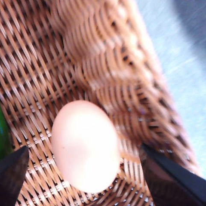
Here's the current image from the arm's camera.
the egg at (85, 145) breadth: 4.5 cm
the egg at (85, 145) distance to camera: 11.9 cm
